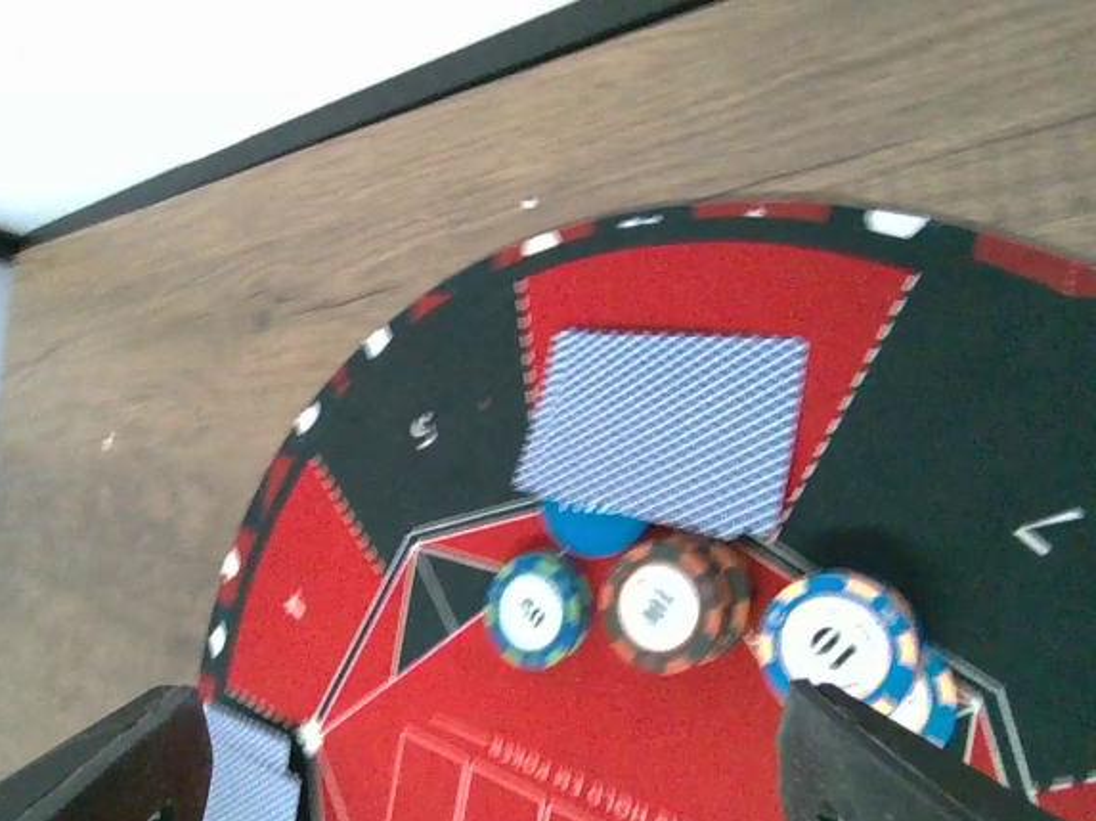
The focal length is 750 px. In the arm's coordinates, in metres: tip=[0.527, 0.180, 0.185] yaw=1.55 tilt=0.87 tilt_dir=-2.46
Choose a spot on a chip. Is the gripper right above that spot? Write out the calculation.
Chip: at (838, 630)
Spot straight below the gripper: (804, 661)
Error right in the image ≈ 0.010 m
Error up in the image ≈ 0.009 m
Image right, in the arm's axes = (cos(yaw), sin(yaw)) = (cos(1.55), sin(1.55)) = (0.021, 1.000)
Image up, in the arm's axes = (-sin(yaw), cos(yaw)) = (-1.000, 0.021)
Move = error right × image right + error up × image up = 0.010 × (0.021, 1.000) + 0.009 × (-1.000, 0.021) = (-0.009, 0.010) m
New position = tip + move = (0.527, 0.180) + (-0.009, 0.010) = (0.518, 0.190) m
Distance to move = √((-0.009)² + 0.010²) = 0.013 m
Lined up (within 0.02 m)? 0.013 < 0.02, so yes
